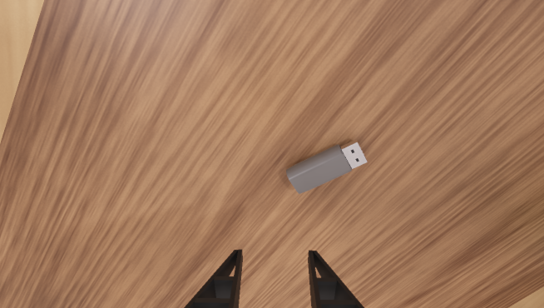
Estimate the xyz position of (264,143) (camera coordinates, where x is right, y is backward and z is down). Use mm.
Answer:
(-4, -166, -6)

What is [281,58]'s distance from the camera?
0.142 metres

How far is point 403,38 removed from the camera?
13.9 centimetres

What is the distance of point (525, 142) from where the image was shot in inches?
6.72

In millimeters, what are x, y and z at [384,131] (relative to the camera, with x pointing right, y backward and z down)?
(58, -164, -12)

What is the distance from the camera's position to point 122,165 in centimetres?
17.1

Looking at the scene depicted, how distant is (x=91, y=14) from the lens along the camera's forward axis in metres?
0.129

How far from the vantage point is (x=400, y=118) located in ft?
0.527

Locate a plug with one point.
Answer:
(325, 166)

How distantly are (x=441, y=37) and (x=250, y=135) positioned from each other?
0.099 m

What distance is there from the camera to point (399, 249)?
214mm

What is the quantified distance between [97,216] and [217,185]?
0.075 m

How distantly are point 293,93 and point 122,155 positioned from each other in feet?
0.313

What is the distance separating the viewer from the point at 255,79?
147 mm

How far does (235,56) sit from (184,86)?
2.8 centimetres
